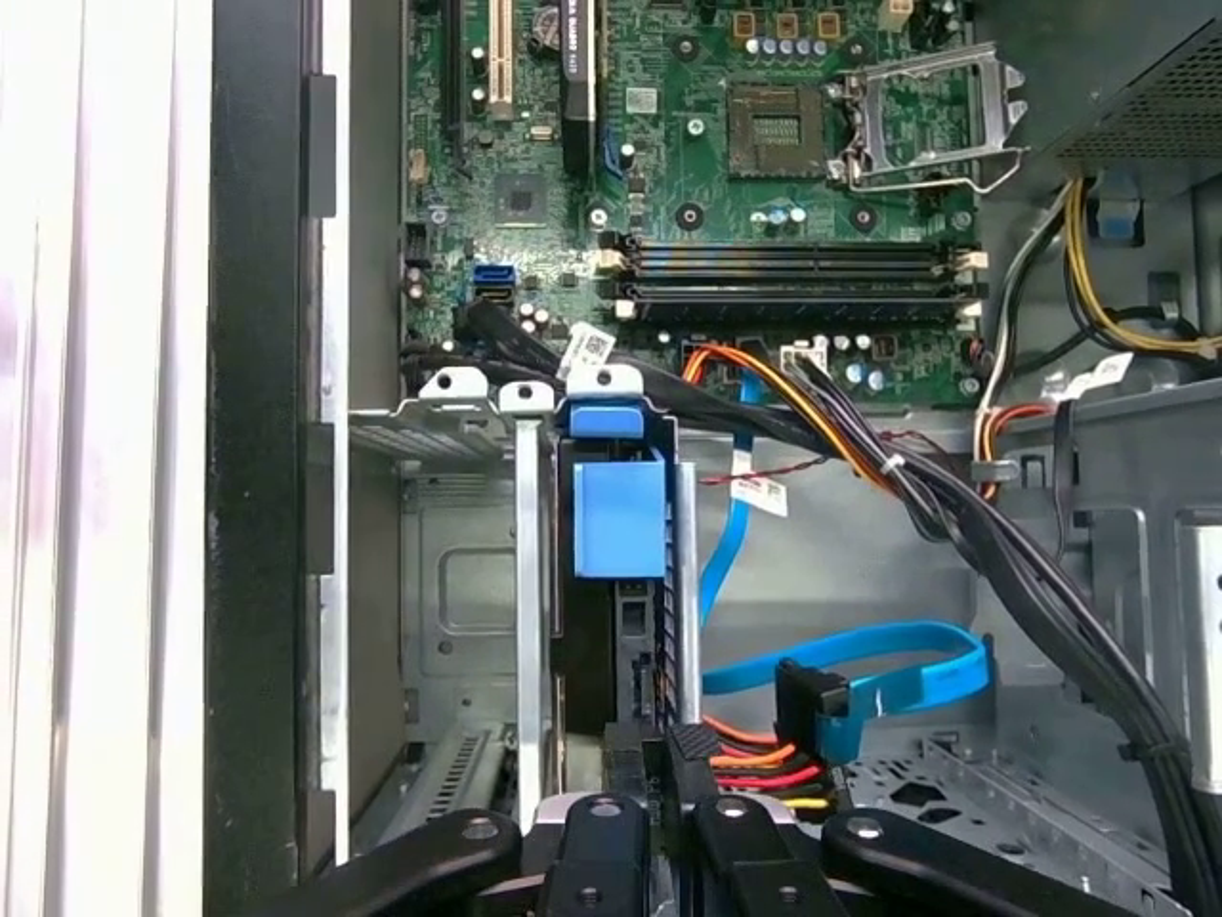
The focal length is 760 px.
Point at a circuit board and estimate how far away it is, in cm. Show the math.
Location: (722, 119)
Edge pixels: (403, 203), (972, 203)
Span in the image = 972 - 403 = 569 px
Real span ≈ 24.4 cm
Depth = focal length · real span / span in the image = 760 · 24.4 / 569 = 32.6 cm
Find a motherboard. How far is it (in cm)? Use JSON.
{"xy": [642, 170], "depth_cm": 32.4}
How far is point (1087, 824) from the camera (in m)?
0.252
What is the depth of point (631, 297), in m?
0.304
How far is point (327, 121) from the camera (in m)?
0.164
